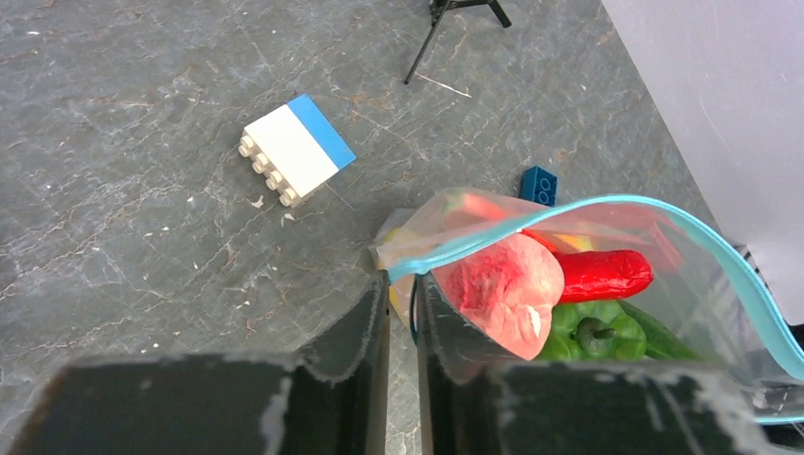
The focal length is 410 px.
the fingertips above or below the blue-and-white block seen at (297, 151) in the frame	Below.
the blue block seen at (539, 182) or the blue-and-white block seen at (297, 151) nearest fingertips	The blue-and-white block.
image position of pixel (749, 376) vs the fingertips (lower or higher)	Lower.
